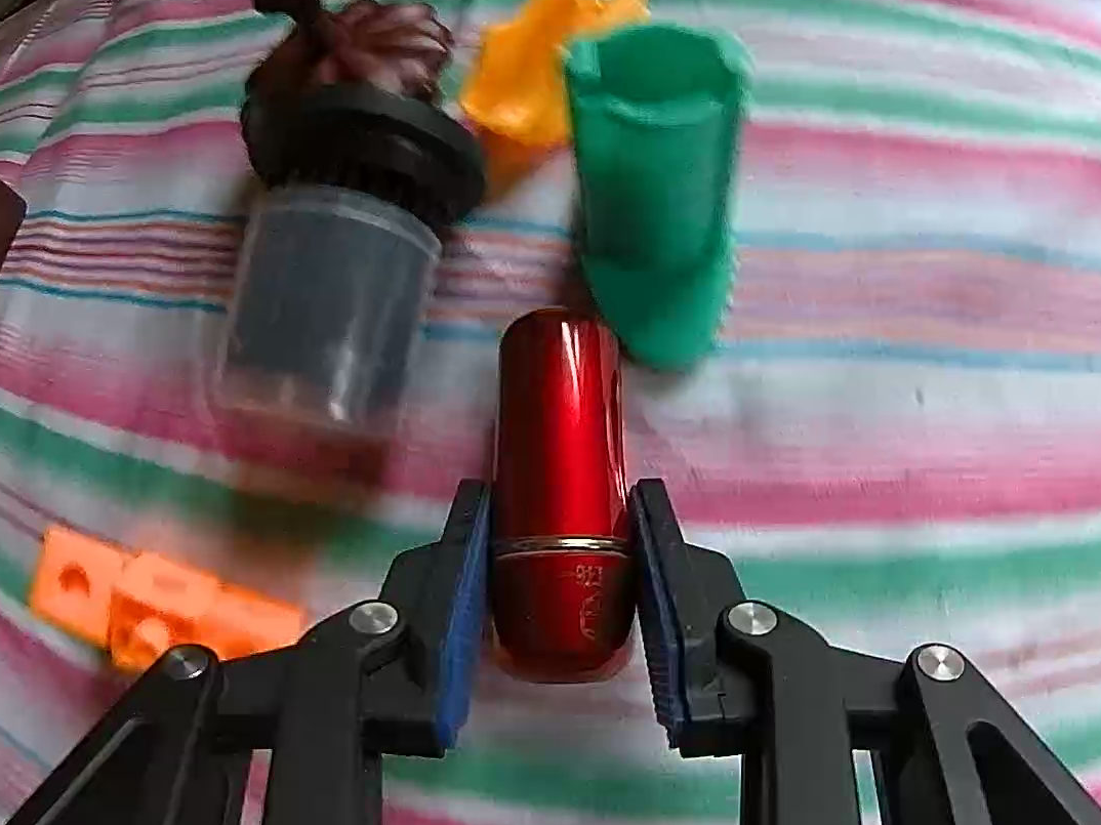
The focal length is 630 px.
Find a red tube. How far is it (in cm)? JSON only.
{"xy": [562, 497], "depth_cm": 10.4}
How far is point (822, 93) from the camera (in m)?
0.17
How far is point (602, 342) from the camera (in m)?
0.12
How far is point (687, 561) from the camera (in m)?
0.09
